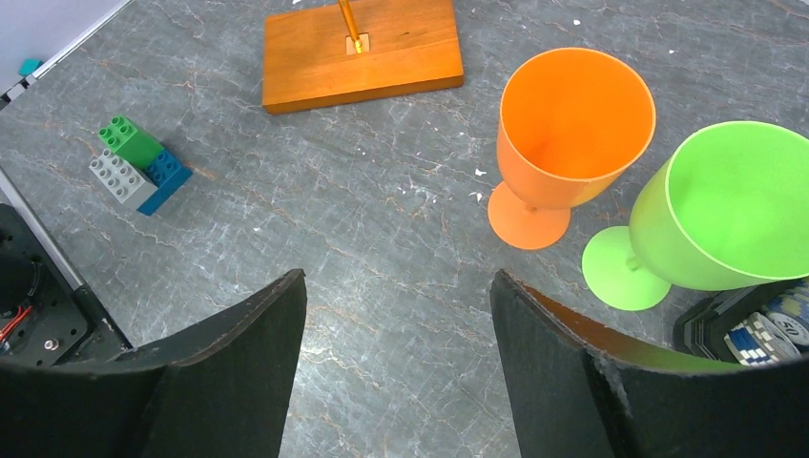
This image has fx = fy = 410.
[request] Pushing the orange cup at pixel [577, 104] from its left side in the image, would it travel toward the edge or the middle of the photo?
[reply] the edge
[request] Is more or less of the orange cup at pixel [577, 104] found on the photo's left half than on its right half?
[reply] less
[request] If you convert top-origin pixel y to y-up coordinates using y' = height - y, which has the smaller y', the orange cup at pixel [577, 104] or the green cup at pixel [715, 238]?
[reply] the green cup
